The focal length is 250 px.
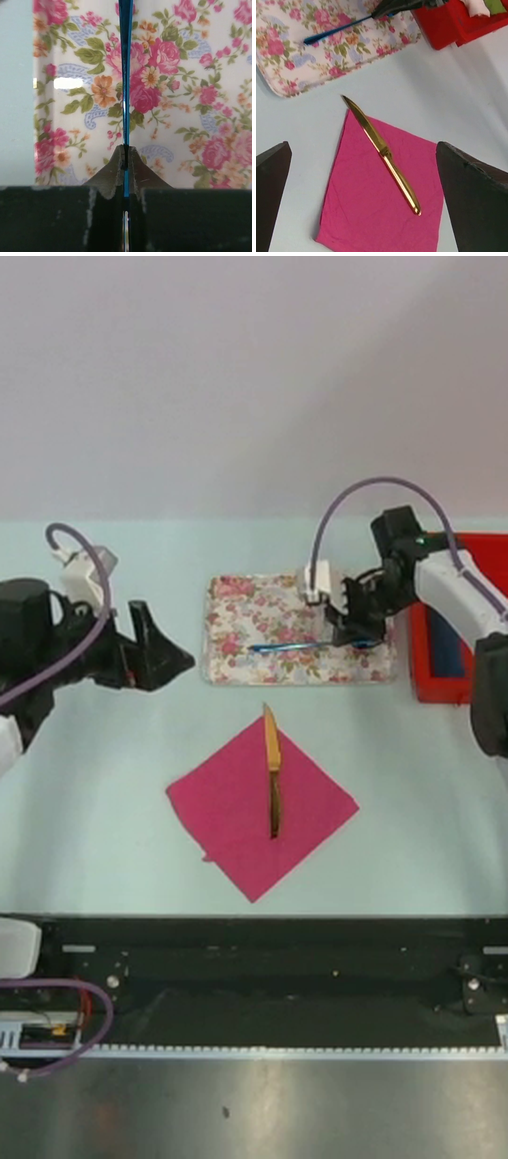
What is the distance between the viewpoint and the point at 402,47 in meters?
0.44

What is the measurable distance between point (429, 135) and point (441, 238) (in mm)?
169

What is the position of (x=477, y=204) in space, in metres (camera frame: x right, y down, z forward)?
(0.037, 0.030, 0.100)

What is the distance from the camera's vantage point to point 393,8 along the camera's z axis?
1.213 ft

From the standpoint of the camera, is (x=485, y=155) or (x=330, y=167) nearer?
(x=330, y=167)

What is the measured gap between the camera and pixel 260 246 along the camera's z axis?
0.347ft

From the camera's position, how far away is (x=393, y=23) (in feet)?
1.49

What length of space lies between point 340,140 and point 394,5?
210 mm

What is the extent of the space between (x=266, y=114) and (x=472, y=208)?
282 mm

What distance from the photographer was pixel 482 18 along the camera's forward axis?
58.7 cm

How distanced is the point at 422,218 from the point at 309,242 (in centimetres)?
17.9

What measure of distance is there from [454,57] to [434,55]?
56 mm

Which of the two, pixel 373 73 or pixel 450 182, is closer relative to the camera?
pixel 450 182

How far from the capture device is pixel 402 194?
39.2 centimetres

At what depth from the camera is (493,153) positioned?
52.7cm

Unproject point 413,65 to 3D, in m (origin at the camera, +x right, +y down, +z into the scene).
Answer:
(0.057, -0.111, 0.461)

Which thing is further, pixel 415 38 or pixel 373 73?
pixel 415 38

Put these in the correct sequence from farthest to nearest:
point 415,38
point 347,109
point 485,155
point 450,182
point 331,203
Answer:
point 485,155 > point 415,38 > point 347,109 > point 331,203 > point 450,182

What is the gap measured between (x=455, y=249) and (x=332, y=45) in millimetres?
387

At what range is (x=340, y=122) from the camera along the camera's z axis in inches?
14.34

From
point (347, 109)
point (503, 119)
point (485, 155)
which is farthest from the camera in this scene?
point (503, 119)

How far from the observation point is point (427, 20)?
1.549ft

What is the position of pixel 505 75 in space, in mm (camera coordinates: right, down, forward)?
(290, -119, 607)
